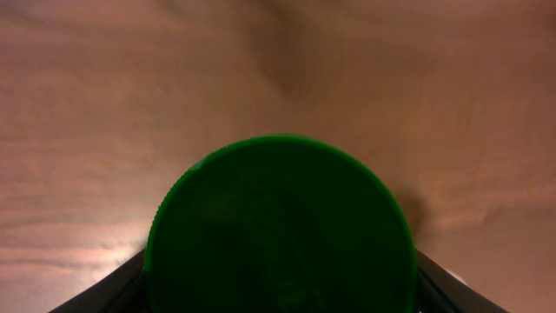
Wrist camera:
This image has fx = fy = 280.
### For the point at (121, 276) and the point at (142, 211), which is farther from the camera? Return JSON.
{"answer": "point at (142, 211)"}

### Does the gap between the lens and the green-ended bottle near (278, 227) exceed 200 millimetres? Return JSON.
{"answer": false}

### does the point at (109, 152) sit closer to the lens than the point at (477, 260) does
Return JSON.
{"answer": true}

### Which is the closer of the two, the point at (156, 145) or the point at (413, 289)? Return JSON.
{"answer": "point at (413, 289)"}

### How far does the camera sit from the point at (479, 291), in mm? Return JSON.
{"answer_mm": 371}

